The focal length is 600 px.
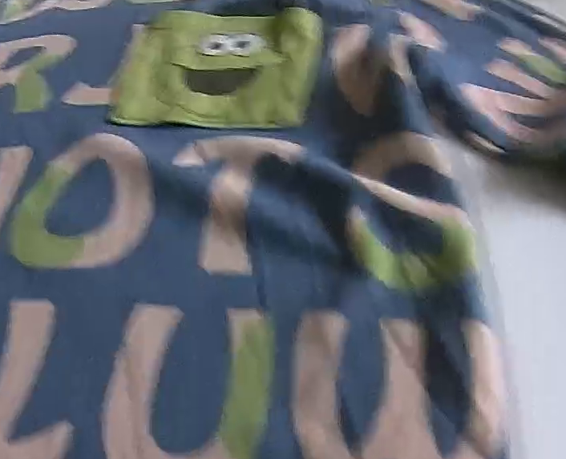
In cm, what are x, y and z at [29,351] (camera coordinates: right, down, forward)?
(-9.5, 4.3, 20.5)

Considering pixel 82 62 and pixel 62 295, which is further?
pixel 82 62

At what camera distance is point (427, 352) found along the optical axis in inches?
7.87

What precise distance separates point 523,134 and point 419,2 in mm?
116

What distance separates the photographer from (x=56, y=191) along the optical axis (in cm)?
25.5

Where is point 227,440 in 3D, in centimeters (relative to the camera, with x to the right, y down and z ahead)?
(-1.8, 6.8, 18.4)

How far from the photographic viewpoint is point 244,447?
18.2 cm

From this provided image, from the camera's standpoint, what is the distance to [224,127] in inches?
10.80

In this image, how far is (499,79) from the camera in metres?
0.300

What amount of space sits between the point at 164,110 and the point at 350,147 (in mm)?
90

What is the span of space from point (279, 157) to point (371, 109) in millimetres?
51

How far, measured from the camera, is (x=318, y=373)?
198mm

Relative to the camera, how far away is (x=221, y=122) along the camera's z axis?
276 millimetres

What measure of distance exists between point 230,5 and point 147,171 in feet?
0.443

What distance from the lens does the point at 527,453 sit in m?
0.182

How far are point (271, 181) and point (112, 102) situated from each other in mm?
98

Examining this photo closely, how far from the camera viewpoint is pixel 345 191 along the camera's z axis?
0.780 feet

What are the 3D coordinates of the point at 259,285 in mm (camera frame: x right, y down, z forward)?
(-9, 21, 221)

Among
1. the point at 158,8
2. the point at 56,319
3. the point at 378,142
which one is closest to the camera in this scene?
the point at 56,319

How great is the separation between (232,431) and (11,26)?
30.8 cm

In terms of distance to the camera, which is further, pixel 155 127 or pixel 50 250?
pixel 155 127

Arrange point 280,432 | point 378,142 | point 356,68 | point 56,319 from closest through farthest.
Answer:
point 280,432
point 56,319
point 378,142
point 356,68

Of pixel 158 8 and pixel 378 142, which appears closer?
pixel 378 142
